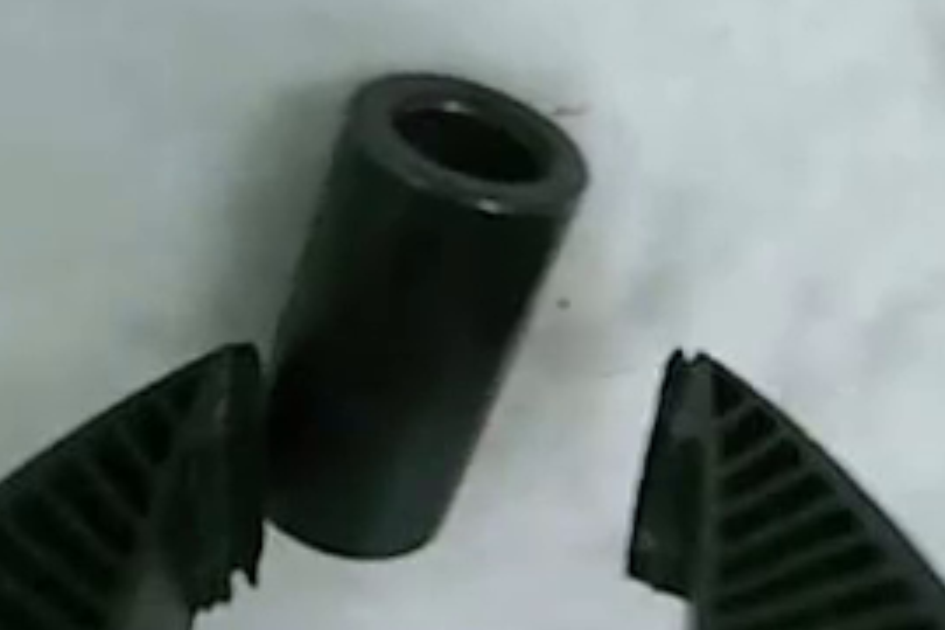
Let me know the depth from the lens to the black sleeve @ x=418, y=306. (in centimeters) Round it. 12 cm
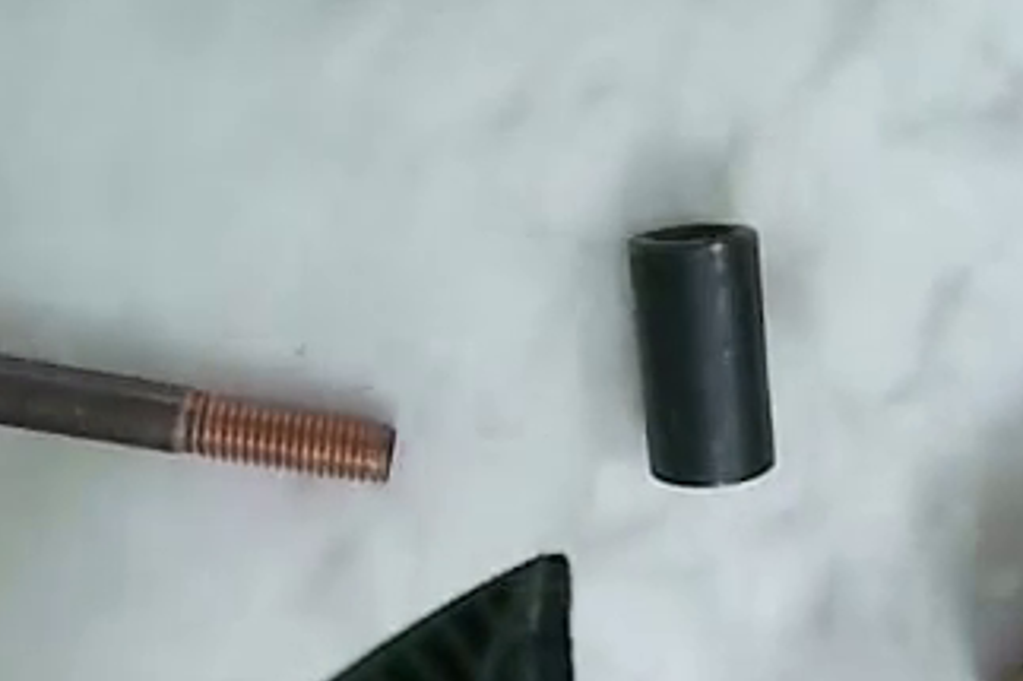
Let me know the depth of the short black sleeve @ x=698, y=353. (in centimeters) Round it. 19 cm
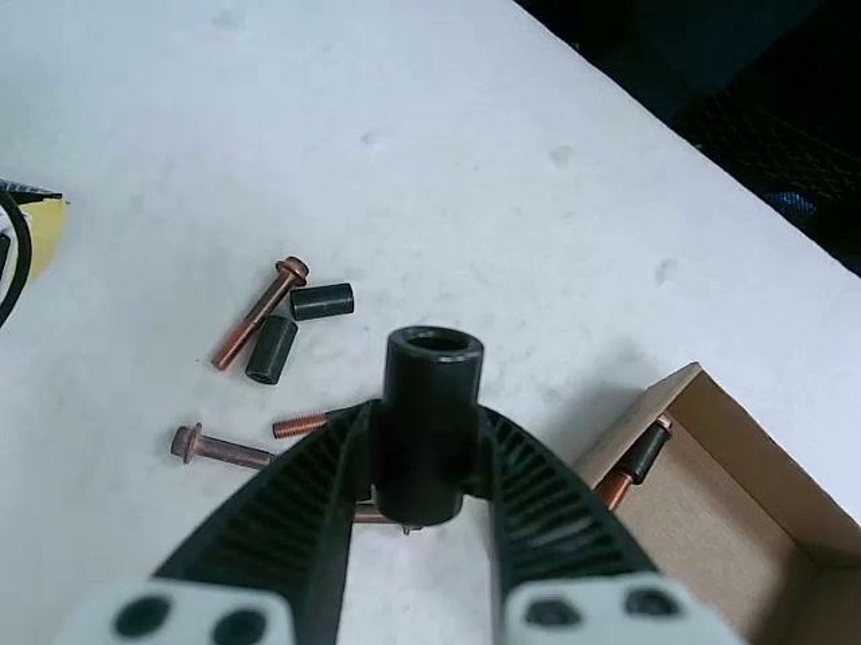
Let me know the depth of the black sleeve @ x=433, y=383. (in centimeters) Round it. 12 cm
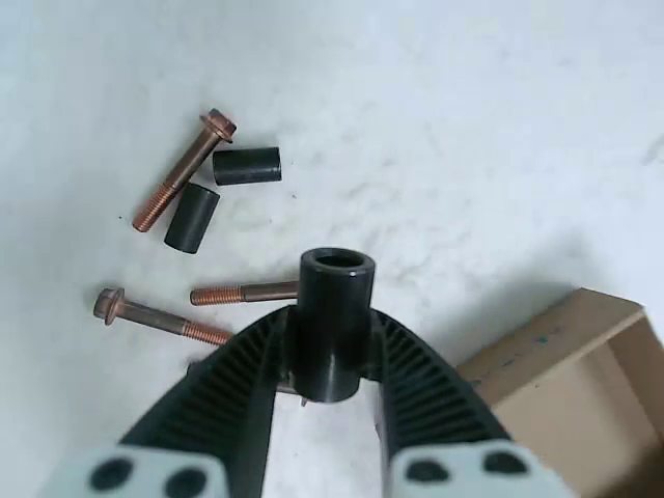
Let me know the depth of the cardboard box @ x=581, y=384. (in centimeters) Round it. 29 cm
